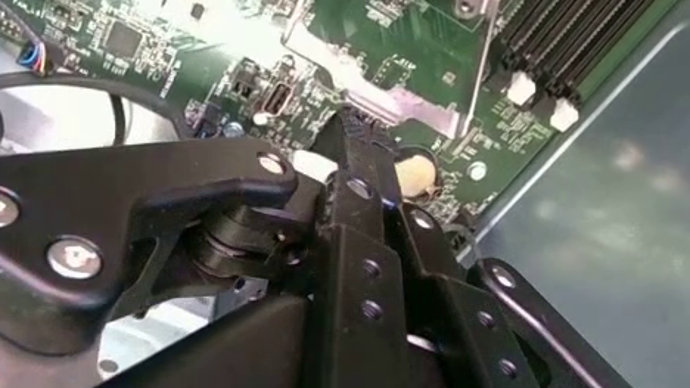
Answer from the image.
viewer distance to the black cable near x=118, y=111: 23.3 cm
